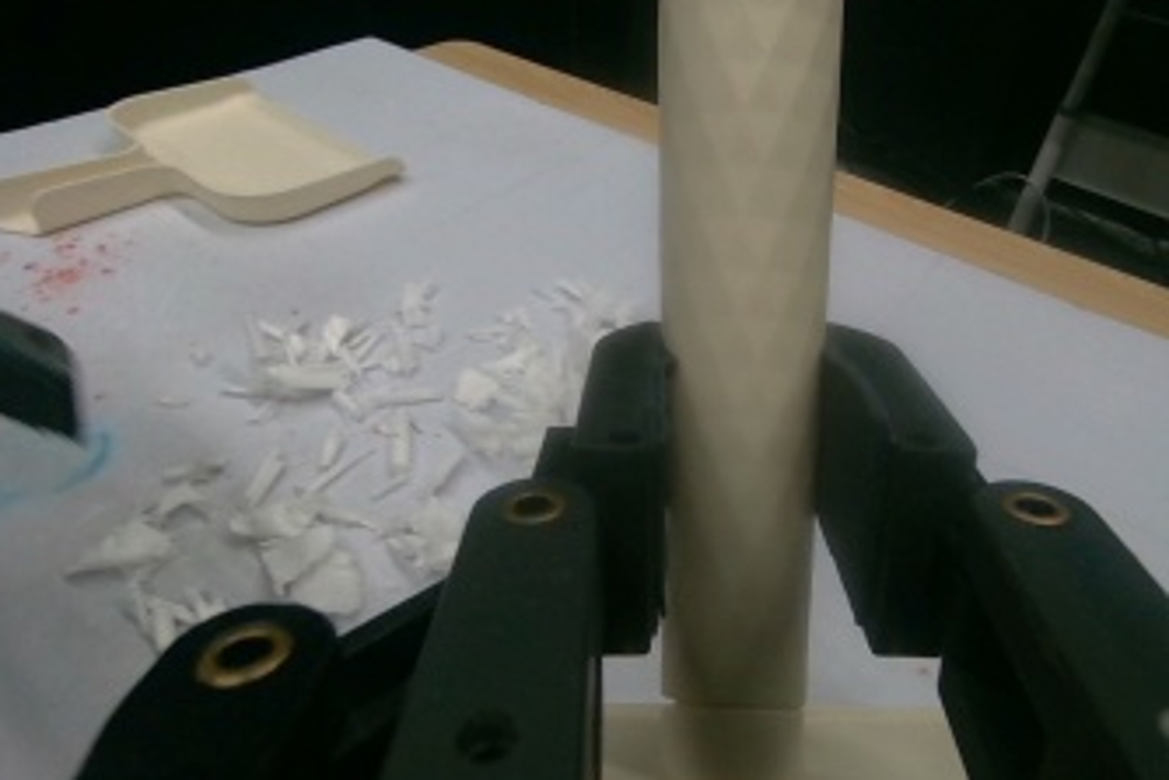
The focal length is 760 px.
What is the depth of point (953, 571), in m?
0.078
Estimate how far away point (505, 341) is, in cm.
35.7
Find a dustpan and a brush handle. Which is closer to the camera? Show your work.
Dustpan: at (218, 145), depth ~ 47.7 cm
Brush handle: at (750, 299), depth ~ 9.1 cm
Depths: 9.1 < 47.7
Answer: brush handle
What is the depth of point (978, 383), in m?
0.364
